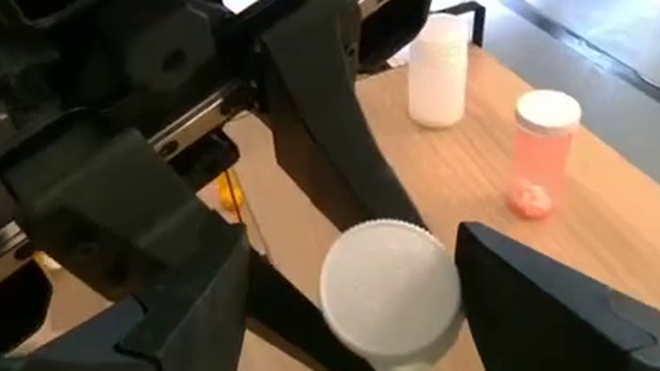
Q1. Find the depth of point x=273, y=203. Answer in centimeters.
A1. 29.7 centimetres

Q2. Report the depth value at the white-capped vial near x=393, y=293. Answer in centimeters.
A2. 10.1 centimetres

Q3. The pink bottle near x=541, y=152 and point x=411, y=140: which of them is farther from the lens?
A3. Point x=411, y=140

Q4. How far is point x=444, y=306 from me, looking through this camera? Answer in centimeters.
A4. 10.1 centimetres

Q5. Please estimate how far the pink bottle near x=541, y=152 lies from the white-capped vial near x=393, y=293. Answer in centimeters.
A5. 16.7 centimetres

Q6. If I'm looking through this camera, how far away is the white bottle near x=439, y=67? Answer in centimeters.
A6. 30.2 centimetres

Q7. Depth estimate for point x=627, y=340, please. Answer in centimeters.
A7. 6.4 centimetres

